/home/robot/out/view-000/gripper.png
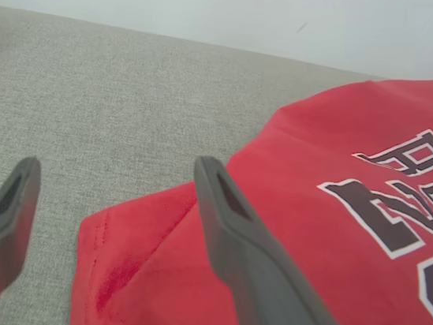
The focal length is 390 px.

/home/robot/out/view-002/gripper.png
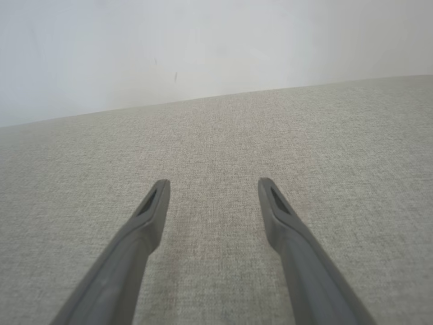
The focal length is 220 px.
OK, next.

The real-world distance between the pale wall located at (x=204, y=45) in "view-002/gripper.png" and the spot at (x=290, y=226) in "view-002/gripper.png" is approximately 0.449 m.
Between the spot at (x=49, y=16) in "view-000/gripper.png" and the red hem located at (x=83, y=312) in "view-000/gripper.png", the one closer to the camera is the red hem located at (x=83, y=312) in "view-000/gripper.png".
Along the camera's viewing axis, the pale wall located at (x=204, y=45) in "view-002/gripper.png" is 0.447 m out.
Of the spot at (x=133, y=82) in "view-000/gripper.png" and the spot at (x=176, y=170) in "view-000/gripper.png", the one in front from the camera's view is the spot at (x=176, y=170) in "view-000/gripper.png".
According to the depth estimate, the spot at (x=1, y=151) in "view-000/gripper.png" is 0.211 m from the camera.
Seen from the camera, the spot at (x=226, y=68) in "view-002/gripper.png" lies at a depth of 0.465 m.
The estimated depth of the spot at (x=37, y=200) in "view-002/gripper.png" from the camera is 0.164 m.
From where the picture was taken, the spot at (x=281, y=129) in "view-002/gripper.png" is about 0.202 m away.
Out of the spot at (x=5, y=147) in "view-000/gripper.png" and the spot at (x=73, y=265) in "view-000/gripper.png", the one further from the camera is the spot at (x=5, y=147) in "view-000/gripper.png".
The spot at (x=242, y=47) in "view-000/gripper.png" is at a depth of 0.660 m.
